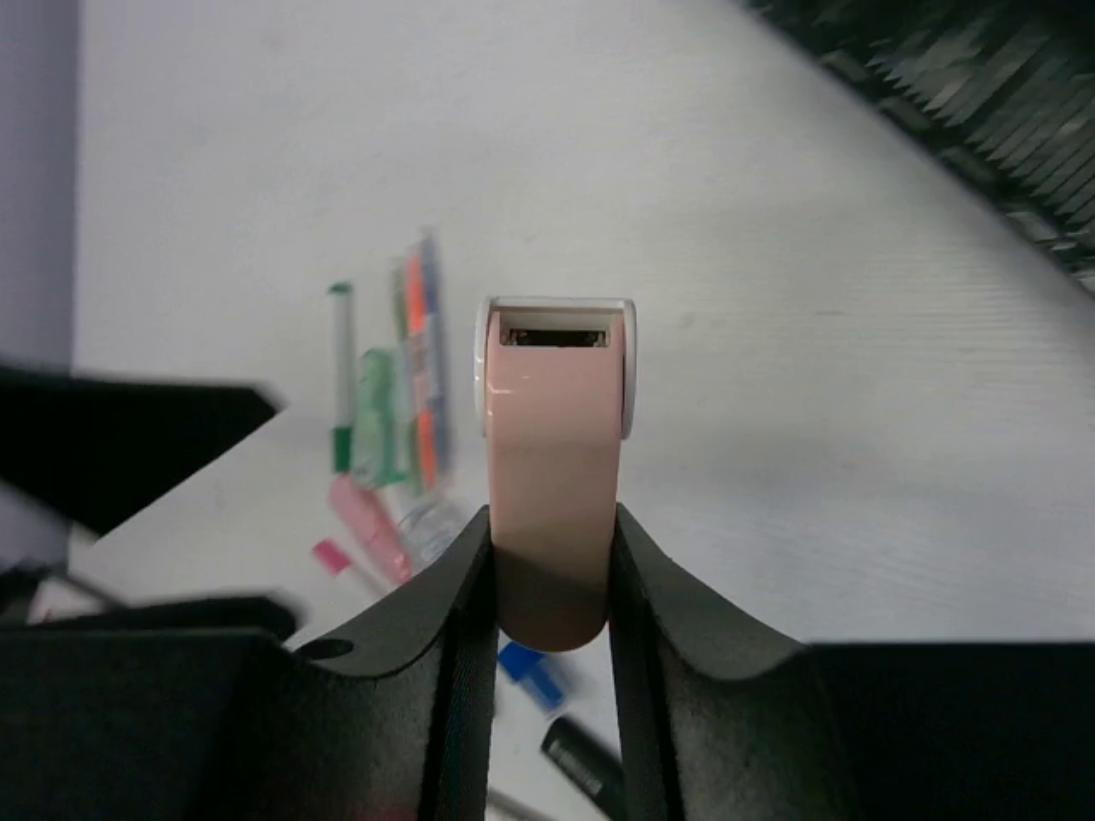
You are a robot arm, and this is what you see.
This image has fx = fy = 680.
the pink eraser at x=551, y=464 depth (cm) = 11
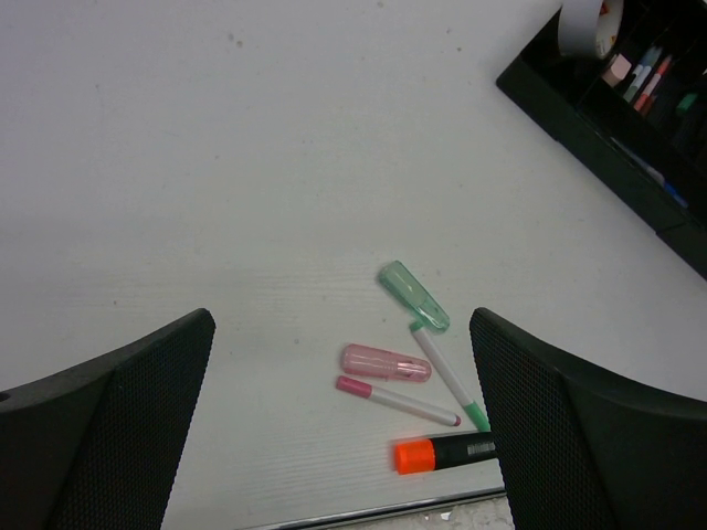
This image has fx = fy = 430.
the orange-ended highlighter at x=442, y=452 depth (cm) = 38
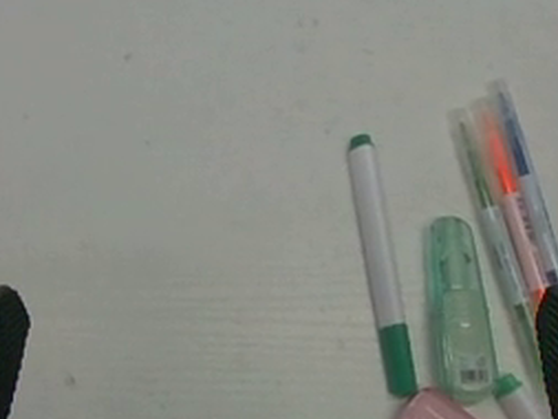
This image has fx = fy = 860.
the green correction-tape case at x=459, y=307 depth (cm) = 39
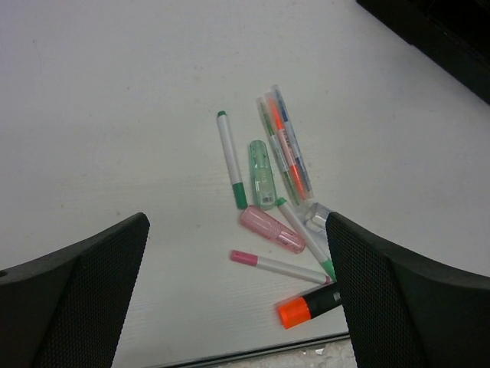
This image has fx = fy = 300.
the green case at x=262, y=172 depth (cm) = 36
